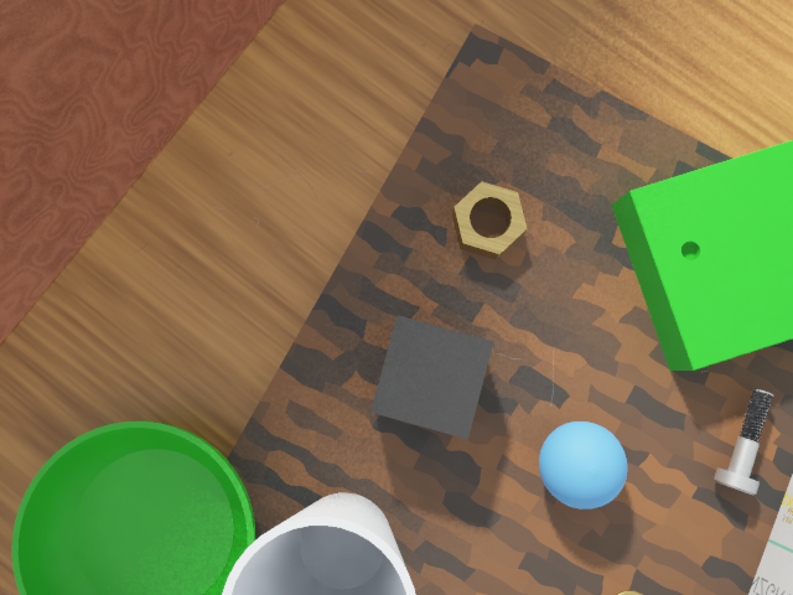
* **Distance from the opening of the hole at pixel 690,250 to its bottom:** 0.6 cm
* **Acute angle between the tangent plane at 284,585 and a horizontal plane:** 84°
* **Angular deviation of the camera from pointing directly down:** 6°
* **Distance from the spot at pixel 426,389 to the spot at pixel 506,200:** 10.3 cm
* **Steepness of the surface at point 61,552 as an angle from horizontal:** 50°
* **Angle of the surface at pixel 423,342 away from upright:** 90°
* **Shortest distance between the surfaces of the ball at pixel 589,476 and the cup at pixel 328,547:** 7.3 cm
